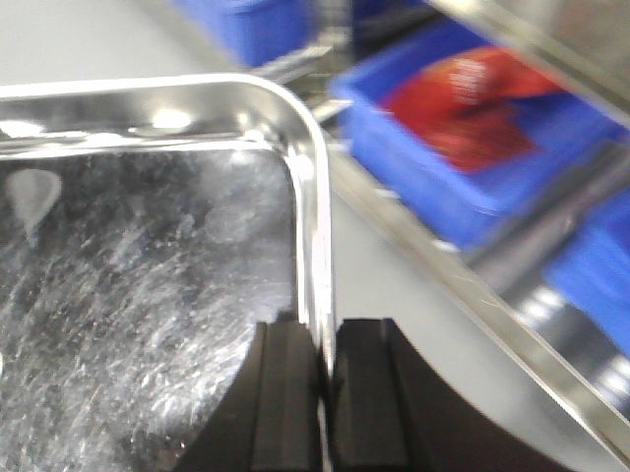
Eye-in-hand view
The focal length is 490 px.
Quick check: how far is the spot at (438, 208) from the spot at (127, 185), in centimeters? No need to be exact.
That's roughly 70 cm.
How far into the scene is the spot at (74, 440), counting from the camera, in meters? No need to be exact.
Roughly 0.15 m from the viewpoint.
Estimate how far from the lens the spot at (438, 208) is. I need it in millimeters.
About 817 mm from the camera.
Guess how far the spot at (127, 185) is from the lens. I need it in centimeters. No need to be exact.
Around 17 cm.
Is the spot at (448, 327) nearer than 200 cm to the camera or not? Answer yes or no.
Yes
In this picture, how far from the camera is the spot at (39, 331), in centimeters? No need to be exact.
The camera is 16 cm from the spot at (39, 331).
